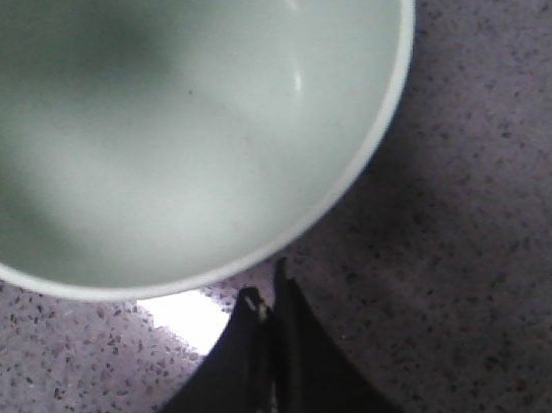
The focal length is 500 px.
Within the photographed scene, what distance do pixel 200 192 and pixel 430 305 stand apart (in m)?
0.080

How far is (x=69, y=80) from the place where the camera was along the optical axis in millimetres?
166

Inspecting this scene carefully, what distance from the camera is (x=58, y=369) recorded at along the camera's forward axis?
16.1cm

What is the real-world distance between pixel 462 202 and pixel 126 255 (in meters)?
0.103

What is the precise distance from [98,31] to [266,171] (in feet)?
0.255

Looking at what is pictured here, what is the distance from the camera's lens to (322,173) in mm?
127

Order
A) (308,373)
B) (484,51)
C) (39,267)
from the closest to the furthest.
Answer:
(308,373) → (39,267) → (484,51)

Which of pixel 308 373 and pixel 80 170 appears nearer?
pixel 308 373

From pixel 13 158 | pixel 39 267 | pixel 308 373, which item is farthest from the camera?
pixel 13 158

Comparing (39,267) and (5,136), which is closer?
(39,267)

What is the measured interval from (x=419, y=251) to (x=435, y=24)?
77 millimetres

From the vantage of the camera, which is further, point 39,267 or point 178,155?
point 178,155

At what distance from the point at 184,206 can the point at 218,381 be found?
88mm

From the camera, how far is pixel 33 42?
158mm

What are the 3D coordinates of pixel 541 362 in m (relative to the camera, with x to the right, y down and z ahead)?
(0.077, 0.046, 0.152)

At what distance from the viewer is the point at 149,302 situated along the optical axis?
162 mm

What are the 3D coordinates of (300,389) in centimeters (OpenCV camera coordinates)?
(0.4, 2.7, 7.4)

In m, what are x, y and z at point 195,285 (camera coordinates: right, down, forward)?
(-0.017, 0.017, 0.106)

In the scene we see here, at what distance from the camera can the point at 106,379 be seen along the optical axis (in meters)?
0.160

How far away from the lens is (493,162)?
16.2 centimetres

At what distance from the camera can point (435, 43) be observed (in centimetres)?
16.9

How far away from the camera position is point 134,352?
0.526ft
